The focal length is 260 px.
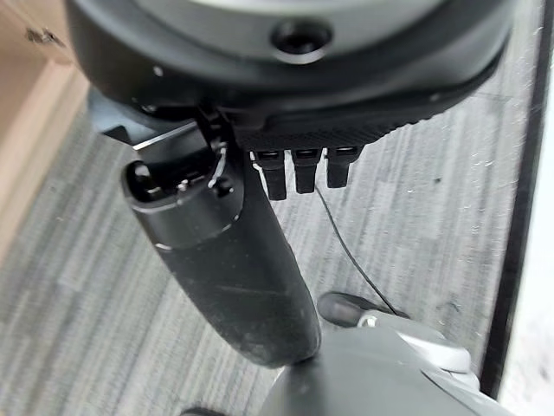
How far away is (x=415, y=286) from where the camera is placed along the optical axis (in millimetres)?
565

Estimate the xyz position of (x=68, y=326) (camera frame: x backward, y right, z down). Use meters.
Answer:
(-0.662, -0.521, 0.275)

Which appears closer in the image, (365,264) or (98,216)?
(365,264)

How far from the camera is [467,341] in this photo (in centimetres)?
53.0

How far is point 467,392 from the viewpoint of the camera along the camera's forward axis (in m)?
0.156

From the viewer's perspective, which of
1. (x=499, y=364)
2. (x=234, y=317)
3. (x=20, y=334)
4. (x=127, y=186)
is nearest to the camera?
(x=127, y=186)

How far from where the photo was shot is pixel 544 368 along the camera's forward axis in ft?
1.341

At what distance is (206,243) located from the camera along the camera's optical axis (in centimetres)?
7.5

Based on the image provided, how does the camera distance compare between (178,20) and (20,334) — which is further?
(20,334)

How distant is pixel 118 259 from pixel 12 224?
336 mm

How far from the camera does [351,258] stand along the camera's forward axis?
0.596 m

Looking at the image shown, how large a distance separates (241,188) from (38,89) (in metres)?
1.064

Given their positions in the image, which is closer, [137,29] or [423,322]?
[137,29]

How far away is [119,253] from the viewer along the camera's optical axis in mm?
687

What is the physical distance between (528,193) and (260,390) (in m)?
0.698

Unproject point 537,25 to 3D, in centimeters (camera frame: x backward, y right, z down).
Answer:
(-65.7, 67.6, -49.3)

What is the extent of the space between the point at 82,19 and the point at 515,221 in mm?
736

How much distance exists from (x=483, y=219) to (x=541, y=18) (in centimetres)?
58.1

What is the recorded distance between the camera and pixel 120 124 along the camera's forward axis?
6.7 cm

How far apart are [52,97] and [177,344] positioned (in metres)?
0.787

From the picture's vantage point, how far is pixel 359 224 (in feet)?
2.000

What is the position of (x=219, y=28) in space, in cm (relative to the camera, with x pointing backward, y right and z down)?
(-4.6, -1.0, -3.3)

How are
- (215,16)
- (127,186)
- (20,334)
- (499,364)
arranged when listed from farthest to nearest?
(20,334) → (499,364) → (127,186) → (215,16)
